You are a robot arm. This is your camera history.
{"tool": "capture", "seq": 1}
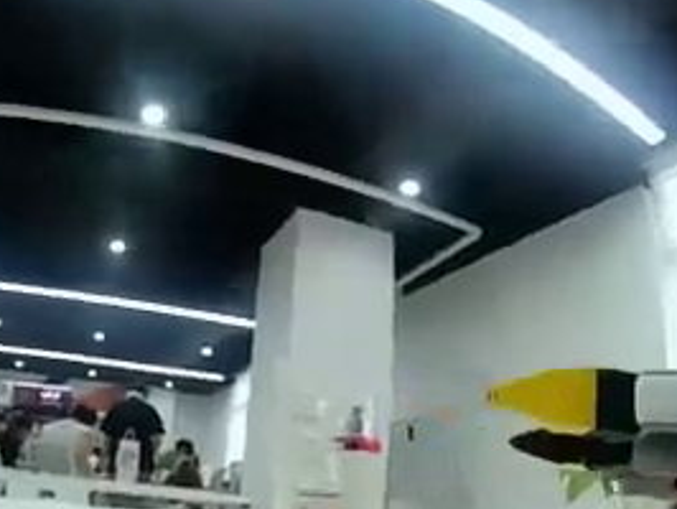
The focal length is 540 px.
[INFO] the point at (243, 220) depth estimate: 3.41 meters
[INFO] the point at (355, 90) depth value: 2.47 meters
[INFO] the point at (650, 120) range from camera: 2.29 meters
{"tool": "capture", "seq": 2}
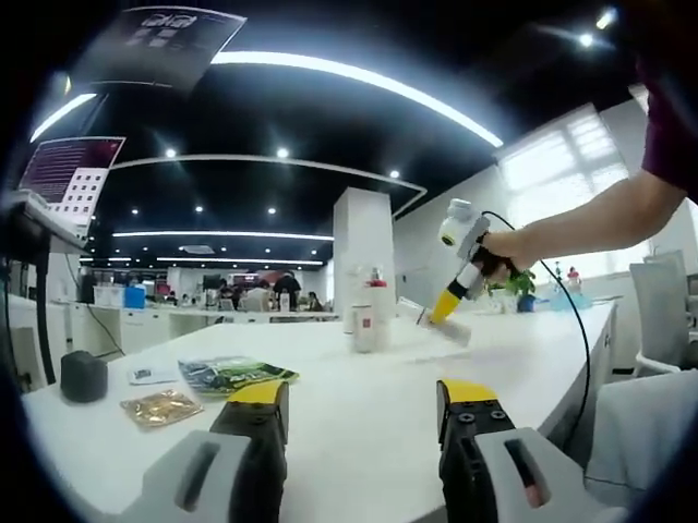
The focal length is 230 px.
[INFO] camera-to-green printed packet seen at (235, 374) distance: 0.22 meters
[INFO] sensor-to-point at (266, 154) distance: 2.51 meters
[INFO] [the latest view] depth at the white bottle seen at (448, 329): 0.31 meters
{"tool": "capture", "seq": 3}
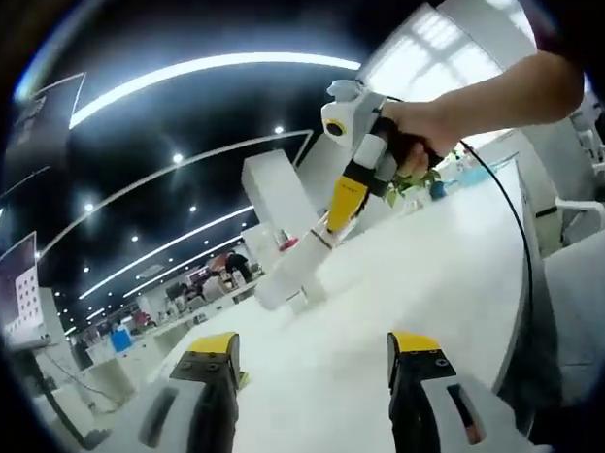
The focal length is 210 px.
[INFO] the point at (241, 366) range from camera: 0.22 meters
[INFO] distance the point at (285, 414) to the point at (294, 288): 0.11 meters
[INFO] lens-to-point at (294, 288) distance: 0.18 meters
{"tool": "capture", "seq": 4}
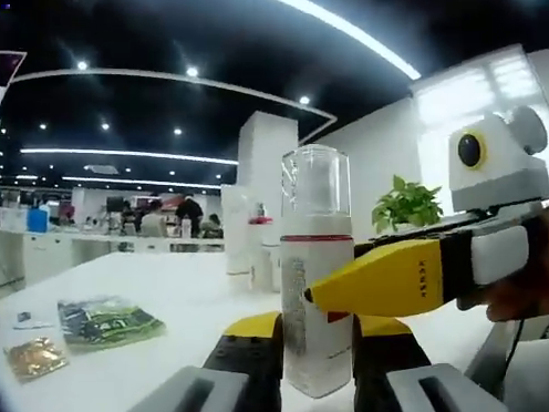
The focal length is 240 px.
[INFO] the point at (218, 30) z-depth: 1.74 meters
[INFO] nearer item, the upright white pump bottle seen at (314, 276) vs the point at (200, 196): The upright white pump bottle seen at (314, 276)
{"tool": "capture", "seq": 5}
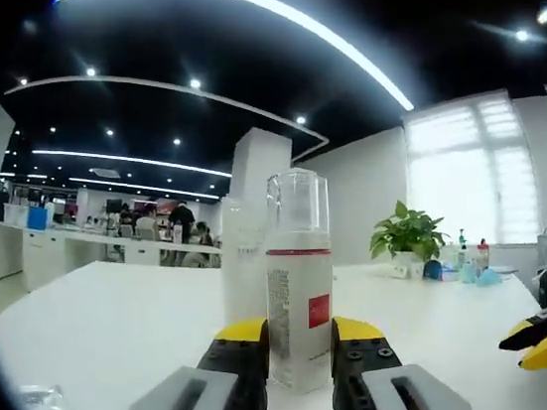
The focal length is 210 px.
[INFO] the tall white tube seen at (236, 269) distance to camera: 0.17 meters
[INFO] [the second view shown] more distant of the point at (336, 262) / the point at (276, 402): The point at (336, 262)
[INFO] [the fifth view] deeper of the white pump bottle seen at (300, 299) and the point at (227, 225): The point at (227, 225)
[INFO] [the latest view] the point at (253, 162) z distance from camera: 2.75 meters
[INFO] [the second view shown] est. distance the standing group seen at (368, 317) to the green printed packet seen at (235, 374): 0.26 meters
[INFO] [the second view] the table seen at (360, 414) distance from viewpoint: 0.15 meters
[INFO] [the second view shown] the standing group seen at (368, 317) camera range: 0.42 meters
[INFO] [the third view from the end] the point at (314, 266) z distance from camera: 0.18 meters
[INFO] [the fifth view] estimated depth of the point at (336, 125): 2.69 meters
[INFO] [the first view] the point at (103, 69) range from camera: 2.30 meters
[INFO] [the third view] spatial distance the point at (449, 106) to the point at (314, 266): 0.24 meters
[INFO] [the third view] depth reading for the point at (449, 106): 0.16 meters
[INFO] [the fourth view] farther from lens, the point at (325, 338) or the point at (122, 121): The point at (122, 121)
